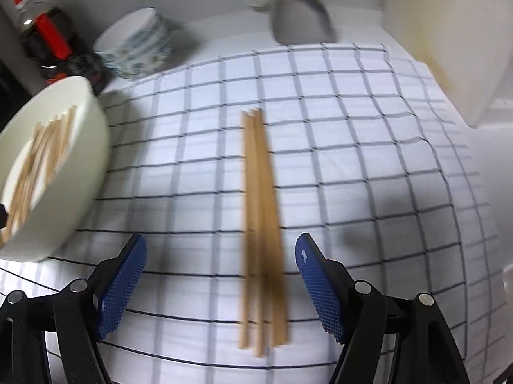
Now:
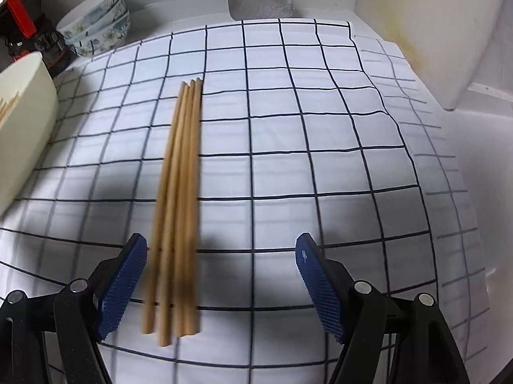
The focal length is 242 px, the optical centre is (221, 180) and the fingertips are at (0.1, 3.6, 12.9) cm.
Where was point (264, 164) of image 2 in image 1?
[332, 194]
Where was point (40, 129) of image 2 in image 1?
[95, 156]
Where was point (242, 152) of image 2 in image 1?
[311, 183]
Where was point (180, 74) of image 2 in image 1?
[236, 102]
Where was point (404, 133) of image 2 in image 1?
[439, 156]
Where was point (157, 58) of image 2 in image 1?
[210, 84]
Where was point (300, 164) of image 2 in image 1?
[361, 193]
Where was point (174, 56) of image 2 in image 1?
[227, 82]
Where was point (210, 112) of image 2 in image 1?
[275, 143]
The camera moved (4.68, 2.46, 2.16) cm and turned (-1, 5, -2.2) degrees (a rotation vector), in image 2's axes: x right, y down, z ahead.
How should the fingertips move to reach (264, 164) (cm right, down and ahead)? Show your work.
In image 1: (332, 194)
Lens distortion: too large to triangulate
Estimated depth ≈ 18.6 cm
Right of the camera = (x − centre x) × depth ÷ focal length = (264 − 221) × 18.6 ÷ 242 = 3.3 cm
Down from the camera = (y − centre y) × depth ÷ focal length = (164 − 180) × 18.6 ÷ 242 = -1.2 cm
Offset = (right, down, depth) − fingertips = (3.3, -1.2, 18.6) − (0.1, 3.6, 12.9) = (3.2, -4.8, 5.7) cm
Would closing now pinch that exact spot? no
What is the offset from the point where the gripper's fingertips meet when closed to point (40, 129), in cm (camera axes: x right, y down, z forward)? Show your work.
In image 1: (95, 156)
Lens distortion: too large to triangulate
Estimated depth ≈ 21.6 cm
Right of the camera ≈ -20.7 cm
Down from the camera ≈ -6.0 cm
Offset = (right, down, depth) − fingertips = (-20.7, -6.0, 21.6) − (0.1, 3.6, 12.9) = (-20.8, -9.6, 8.7) cm
Would closing now pinch that exact spot? no
